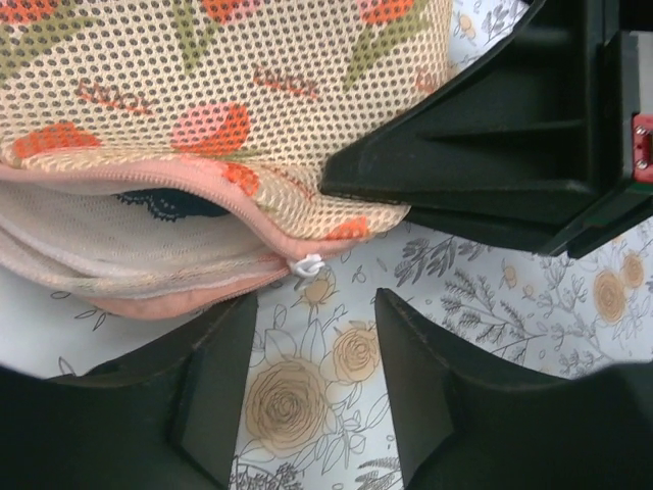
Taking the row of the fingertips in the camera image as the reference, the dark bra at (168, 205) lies above it.
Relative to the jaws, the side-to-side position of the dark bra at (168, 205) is 49 mm left.
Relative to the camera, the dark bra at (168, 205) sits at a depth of 134 mm.
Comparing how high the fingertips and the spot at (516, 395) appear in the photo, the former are higher.
